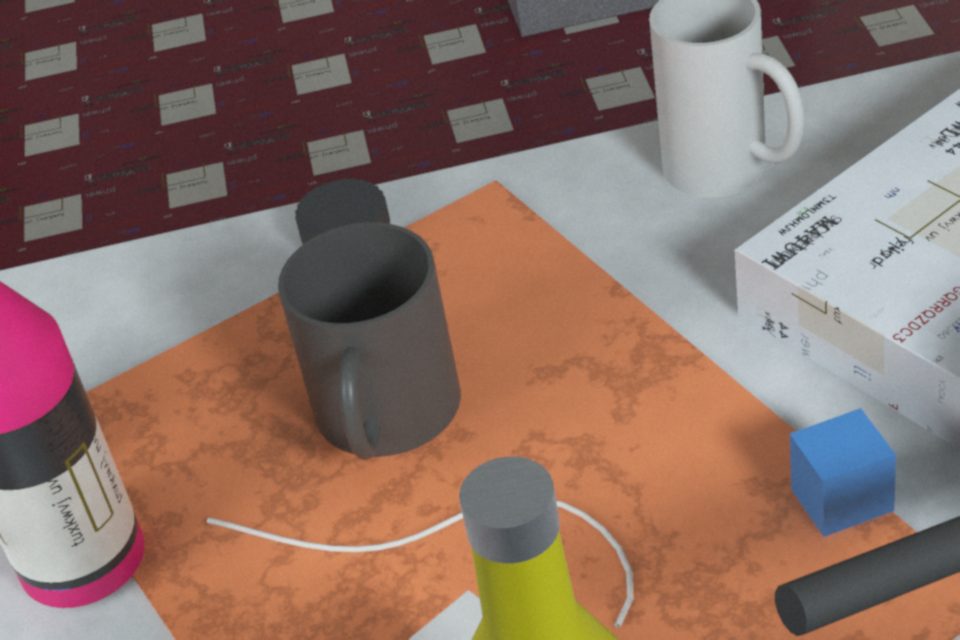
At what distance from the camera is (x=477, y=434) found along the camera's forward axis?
3.278ft

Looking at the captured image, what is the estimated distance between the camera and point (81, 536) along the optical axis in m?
0.92

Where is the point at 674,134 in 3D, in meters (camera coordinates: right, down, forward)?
(0.121, -0.115, 1.108)

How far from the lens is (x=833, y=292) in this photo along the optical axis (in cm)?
97.2

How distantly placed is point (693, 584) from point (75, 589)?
0.32m

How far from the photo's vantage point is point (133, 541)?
95.3 cm

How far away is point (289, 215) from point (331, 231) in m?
0.19

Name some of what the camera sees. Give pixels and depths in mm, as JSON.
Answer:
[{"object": "block", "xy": [842, 472], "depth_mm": 885}]

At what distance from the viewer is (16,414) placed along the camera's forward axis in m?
0.85

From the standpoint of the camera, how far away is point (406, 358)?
95.5 centimetres

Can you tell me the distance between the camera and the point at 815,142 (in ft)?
3.79

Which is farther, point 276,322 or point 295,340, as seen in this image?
point 276,322

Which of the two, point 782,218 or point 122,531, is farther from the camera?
point 782,218

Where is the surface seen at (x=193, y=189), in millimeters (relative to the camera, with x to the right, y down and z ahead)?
(-400, -182, 2489)

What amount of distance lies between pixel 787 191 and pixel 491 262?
192 millimetres

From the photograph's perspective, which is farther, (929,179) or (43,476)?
(929,179)

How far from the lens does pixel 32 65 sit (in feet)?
9.14

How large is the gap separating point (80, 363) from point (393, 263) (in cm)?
22.3
